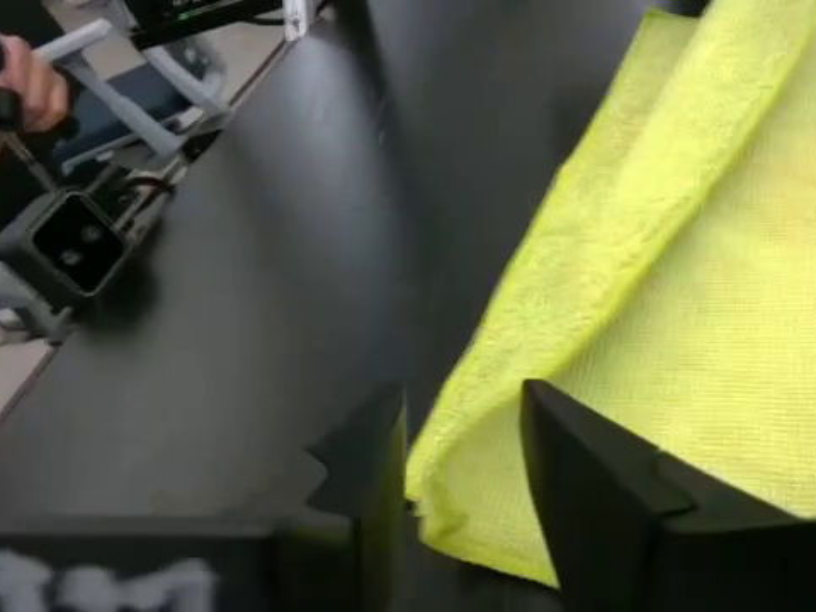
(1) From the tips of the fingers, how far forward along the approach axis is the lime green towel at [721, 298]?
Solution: 70mm from the fingertips.
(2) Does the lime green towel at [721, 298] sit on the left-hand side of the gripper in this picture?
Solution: No
